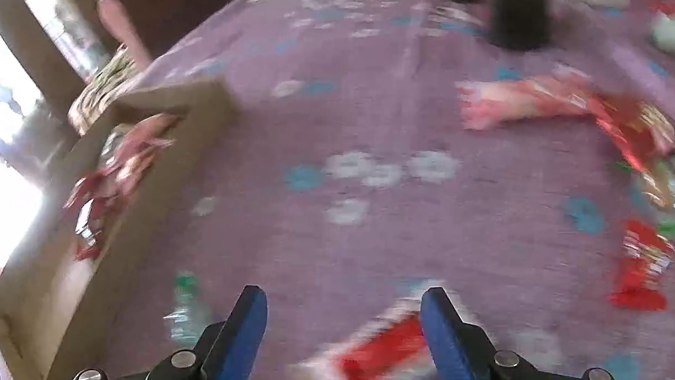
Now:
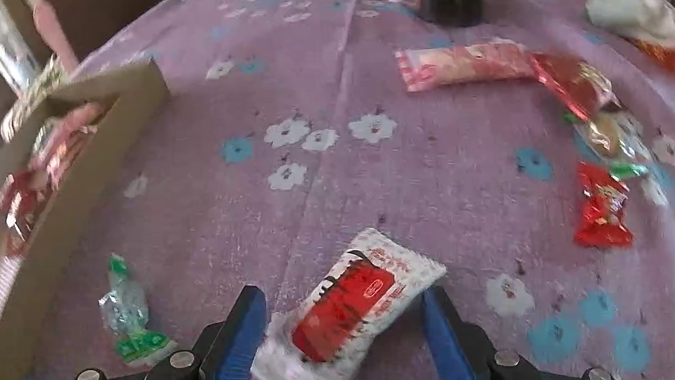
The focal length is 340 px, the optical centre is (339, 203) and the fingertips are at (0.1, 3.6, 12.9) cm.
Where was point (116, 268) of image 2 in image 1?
[183, 286]
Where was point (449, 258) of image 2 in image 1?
[489, 310]
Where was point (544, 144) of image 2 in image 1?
[597, 193]
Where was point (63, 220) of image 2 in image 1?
[132, 231]
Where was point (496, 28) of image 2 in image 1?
[561, 54]
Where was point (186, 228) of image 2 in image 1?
[250, 254]
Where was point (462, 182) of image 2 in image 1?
[512, 231]
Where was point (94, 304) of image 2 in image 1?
[162, 318]
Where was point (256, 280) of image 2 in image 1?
[310, 311]
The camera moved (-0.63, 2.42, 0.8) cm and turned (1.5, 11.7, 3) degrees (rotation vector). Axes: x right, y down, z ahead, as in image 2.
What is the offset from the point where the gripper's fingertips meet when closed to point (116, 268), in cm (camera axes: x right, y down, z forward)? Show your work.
Same point in image 1: (183, 286)
Lens distortion: noticeable, but triangulation still works here
Corrected for the turn = (183, 286) rotated by (-1.5, -11.7, -3) degrees = (93, 318)
Disparity in y = 318 − 268 = 50 px
Pixels from centre = 318 − 203 = 115 px
Depth = (focal length × move down − pixels from centre × move ahead) / disparity = (340 × 2.42 − 115 × 0.8) / 50 = (822.8 − 92) / 50 = 730.8 / 50 = 14.6 cm
Right of the camera ≈ -11.5 cm
Down from the camera ≈ 3.4 cm
From the fingertips = (right, down, depth) − fingertips = (-11.5, 3.4, 14.6) − (0.1, 3.6, 12.9) = (-11.6, -0.2, 1.7) cm
Is that point where the fingertips would close? no
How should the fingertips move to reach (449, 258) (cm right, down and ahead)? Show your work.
Same point in image 1: (489, 310)
Lens distortion: too large to triangulate
Depth ≈ 13.5 cm
Right of the camera ≈ 4.6 cm
Down from the camera ≈ 2.3 cm
From the fingertips = (right, down, depth) − fingertips = (4.6, 2.3, 13.5) − (0.1, 3.6, 12.9) = (4.5, -1.3, 0.6) cm
Is that point where the fingertips would close? maybe
